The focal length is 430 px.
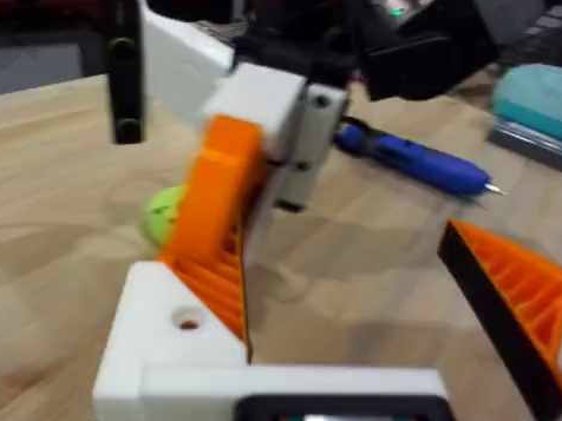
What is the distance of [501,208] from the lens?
0.60 metres

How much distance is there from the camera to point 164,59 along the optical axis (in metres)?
0.28

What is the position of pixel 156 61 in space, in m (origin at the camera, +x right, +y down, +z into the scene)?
(-0.083, -0.099, 0.283)

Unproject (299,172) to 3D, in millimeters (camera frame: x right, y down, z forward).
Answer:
(10, -21, 237)

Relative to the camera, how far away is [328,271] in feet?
1.39

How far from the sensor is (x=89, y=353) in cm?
29.4

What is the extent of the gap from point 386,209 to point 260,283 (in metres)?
0.22

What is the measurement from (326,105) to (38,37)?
1.50 meters

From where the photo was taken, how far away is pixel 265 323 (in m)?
0.35

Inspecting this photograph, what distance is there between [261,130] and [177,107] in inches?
5.78

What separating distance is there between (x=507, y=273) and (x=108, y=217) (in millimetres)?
363

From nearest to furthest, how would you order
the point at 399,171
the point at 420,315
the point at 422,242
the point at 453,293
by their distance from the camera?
the point at 420,315 → the point at 453,293 → the point at 422,242 → the point at 399,171

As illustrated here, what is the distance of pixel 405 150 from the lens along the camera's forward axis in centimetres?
59.9

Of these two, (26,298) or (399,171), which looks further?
(399,171)

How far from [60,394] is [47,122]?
37.9 centimetres

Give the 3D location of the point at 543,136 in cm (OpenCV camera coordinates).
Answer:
(44.0, -12.5, 76.5)

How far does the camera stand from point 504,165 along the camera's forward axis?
0.72 metres

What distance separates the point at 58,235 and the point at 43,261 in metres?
0.03

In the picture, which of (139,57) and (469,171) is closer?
(139,57)

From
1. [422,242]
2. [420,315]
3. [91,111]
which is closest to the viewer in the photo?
[420,315]

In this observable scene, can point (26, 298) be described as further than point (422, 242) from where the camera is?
No

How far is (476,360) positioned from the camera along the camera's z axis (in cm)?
37.7

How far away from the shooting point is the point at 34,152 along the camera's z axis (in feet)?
1.54
